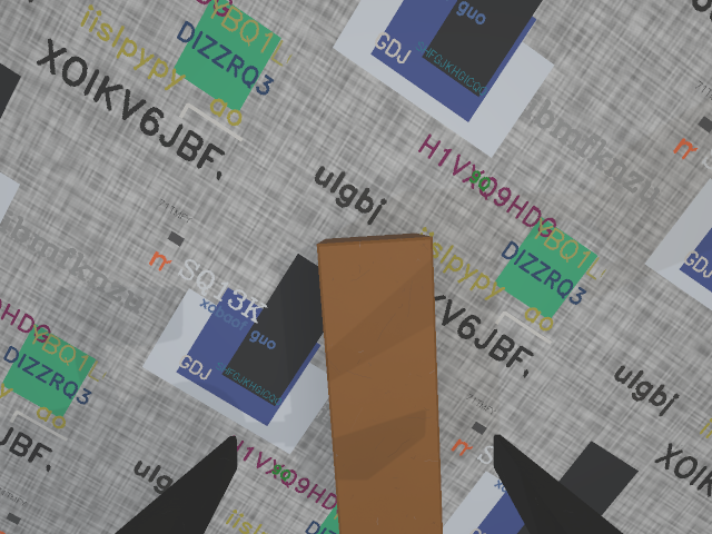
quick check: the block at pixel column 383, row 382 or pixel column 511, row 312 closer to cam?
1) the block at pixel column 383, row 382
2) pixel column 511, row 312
1
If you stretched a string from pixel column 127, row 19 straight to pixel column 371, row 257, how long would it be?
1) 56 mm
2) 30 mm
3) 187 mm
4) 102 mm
3
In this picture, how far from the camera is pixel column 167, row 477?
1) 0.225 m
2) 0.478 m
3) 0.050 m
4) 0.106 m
1
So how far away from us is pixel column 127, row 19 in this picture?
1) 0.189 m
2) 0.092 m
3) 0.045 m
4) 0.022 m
1
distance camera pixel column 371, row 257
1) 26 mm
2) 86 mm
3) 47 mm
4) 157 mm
4
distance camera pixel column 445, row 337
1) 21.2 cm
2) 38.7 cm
1
